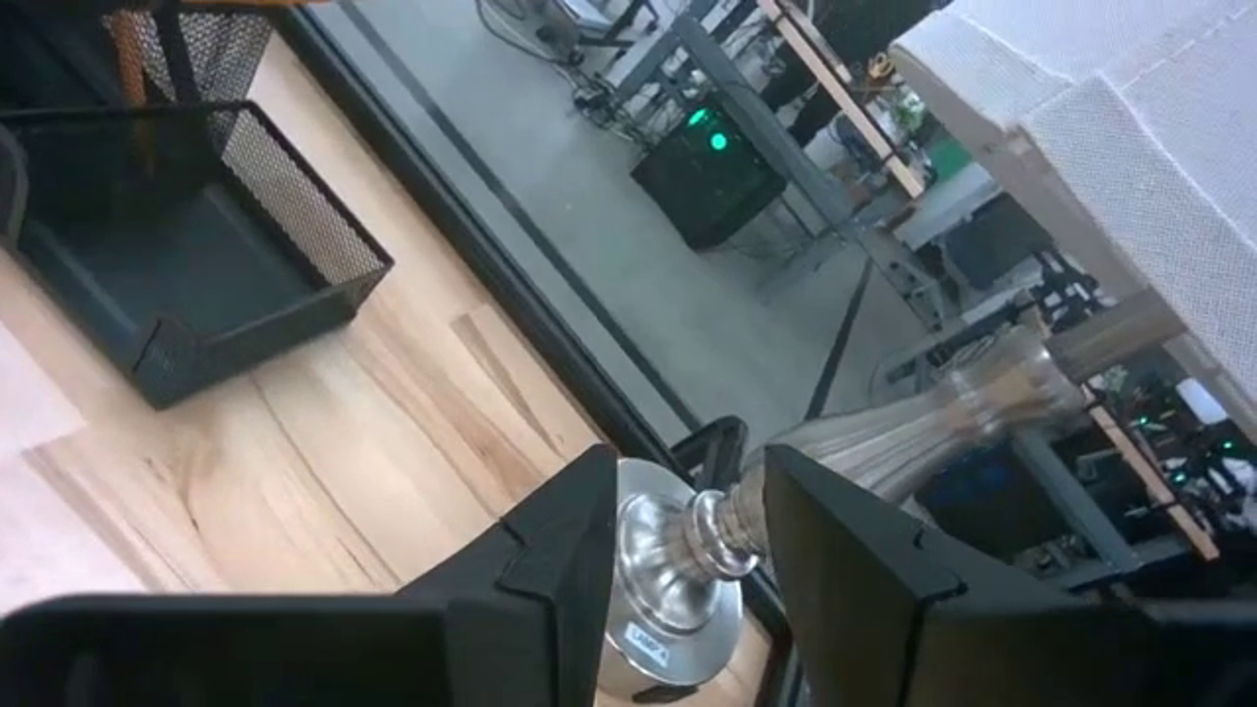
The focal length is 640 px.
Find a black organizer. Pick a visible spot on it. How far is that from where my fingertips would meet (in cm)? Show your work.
Where the fingertips would meet: pixel (692, 465), depth ≈ 10.9 cm
Black organizer: pixel (189, 242), depth ≈ 29.4 cm
Ahead = object depth - fingertip depth = 29.4 - 10.9 = 18.5 cm
Right of the fingertips ≈ -21.7 cm
Down from the fingertips ≈ -7.2 cm
Distance = √(ahead² + right² + down²) = √(18.5² + (-21.7)² + (-7.2)²) = 29.4 cm
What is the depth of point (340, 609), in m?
0.035
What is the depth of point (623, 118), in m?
2.939
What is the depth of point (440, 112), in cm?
204.1
